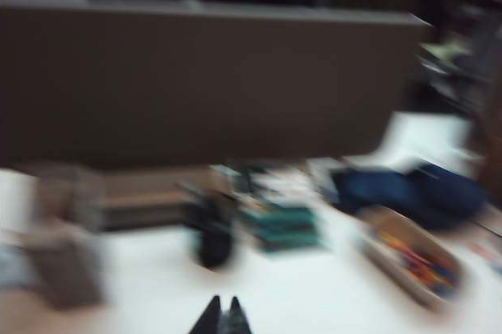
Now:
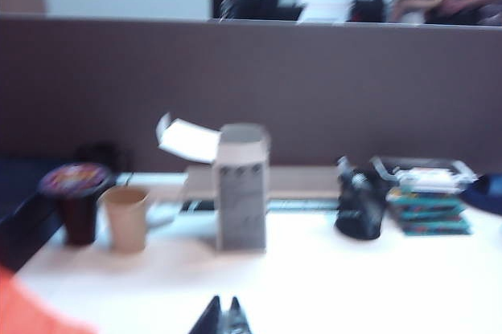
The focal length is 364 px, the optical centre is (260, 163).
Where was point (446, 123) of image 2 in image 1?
[306, 115]
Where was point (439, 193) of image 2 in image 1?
[288, 200]
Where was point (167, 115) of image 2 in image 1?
out of view
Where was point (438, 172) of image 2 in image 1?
[290, 175]
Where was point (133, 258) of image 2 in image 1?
out of view
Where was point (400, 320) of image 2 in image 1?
out of view
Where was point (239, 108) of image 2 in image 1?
[60, 108]
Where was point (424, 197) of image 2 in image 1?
[273, 205]
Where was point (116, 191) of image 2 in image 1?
out of view
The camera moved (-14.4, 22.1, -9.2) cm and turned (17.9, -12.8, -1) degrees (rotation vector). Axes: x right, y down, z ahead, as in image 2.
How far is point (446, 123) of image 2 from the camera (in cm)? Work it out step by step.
Same point in image 1: (306, 115)
Lens distortion: small
Corrected for the turn = (306, 115) rotated by (-17.9, 12.8, 1) degrees = (394, 232)
Parallax in y = 232 - 123 = 109 px
Pixels from centre = 232 - 163 = 69 px
Depth = (focal length * move down - pixels from centre * move ahead) / parallax = (364 * 22.1 - 69 * (-9.2)) / 109 = (8044.4 - (-634.8)) / 109 = 8679.2 / 109 = 79.6 cm
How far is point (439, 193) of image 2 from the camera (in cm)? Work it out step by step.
Same point in image 1: (288, 200)
Lens distortion: small
Corrected for the turn = (288, 200) rotated by (-17.9, 12.8, 1) degrees = (378, 329)
Parallax in y = 329 - 193 = 136 px
Pixels from centre = 329 - 163 = 166 px
Depth = (focal length * move down - pixels from centre * move ahead) / parallax = (364 * 22.1 - 166 * (-9.2)) / 136 = (8044.4 - (-1527.2)) / 136 = 9571.6 / 136 = 70.4 cm
